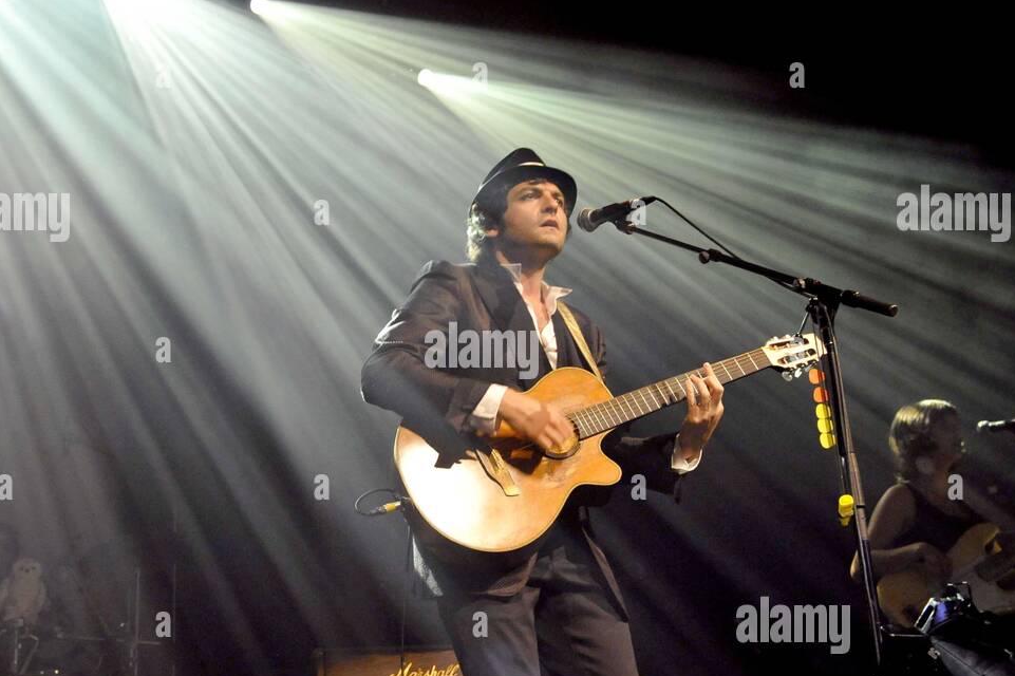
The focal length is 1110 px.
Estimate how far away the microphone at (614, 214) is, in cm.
364.0
